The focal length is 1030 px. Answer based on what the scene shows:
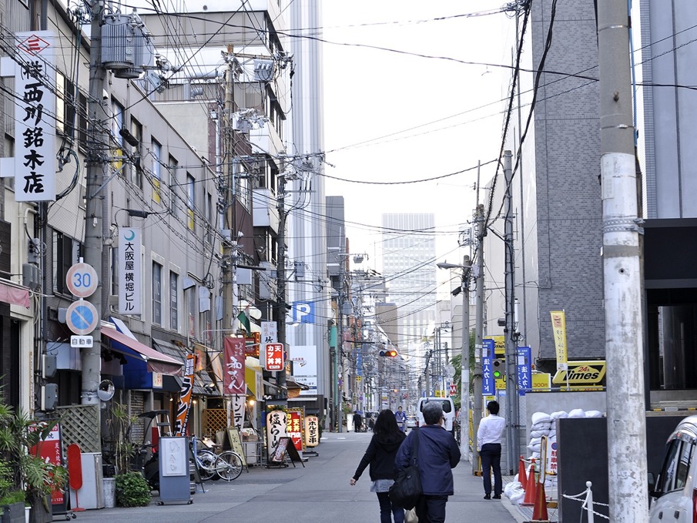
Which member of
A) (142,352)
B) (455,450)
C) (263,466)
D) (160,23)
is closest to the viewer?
(455,450)

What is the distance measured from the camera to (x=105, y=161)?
775 inches

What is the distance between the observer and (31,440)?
15.0 metres

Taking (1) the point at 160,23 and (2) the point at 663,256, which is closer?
(2) the point at 663,256

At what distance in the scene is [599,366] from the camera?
89.1 ft

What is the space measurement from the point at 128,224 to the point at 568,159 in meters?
17.1

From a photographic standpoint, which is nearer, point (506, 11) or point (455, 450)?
point (455, 450)

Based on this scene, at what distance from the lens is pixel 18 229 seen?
2060cm

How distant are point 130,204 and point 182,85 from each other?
942 inches

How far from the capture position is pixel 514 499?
19.2 metres

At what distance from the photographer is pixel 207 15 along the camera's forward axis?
2203 inches

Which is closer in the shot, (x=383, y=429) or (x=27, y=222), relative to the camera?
(x=383, y=429)

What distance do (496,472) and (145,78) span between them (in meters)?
18.9

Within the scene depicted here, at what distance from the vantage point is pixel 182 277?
36.4m

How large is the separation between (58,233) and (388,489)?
13.0 metres

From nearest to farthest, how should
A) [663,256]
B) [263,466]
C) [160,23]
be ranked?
1. [663,256]
2. [263,466]
3. [160,23]

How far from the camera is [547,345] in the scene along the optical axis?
121ft

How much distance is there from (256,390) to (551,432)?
95.2ft

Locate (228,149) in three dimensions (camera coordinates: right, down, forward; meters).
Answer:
(-4.09, -3.83, 35.16)

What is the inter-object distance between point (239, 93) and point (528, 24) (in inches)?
912

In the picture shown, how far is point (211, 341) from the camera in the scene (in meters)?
42.0

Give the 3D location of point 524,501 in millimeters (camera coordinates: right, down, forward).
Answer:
(3056, 4170, 18067)

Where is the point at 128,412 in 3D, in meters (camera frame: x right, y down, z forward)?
(-5.83, 4.00, 27.30)
